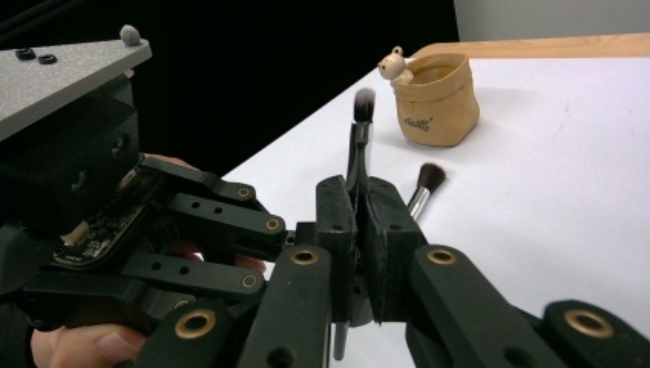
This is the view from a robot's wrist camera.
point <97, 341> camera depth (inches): 4.0
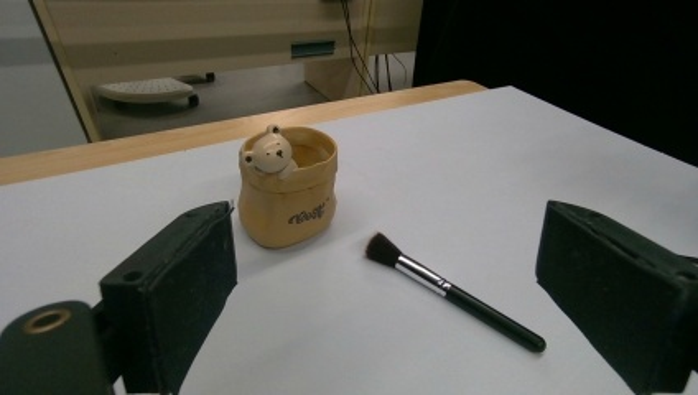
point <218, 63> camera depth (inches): 54.4
